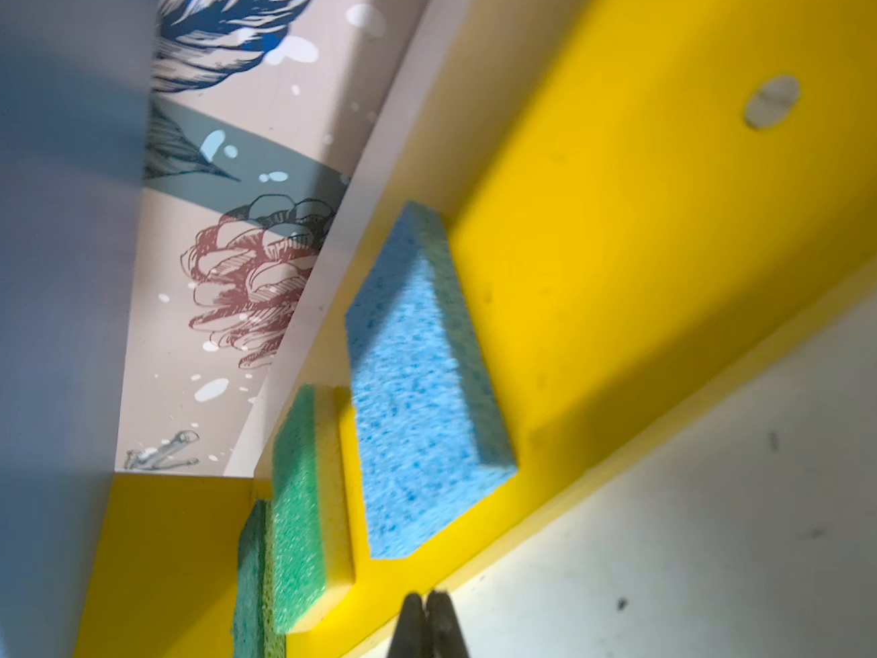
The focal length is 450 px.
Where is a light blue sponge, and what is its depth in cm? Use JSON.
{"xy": [436, 456], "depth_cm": 14.8}
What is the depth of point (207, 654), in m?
0.35
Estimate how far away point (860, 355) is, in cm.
8.2
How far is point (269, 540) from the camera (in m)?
0.32
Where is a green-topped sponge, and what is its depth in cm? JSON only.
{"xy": [257, 644], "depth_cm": 28.7}
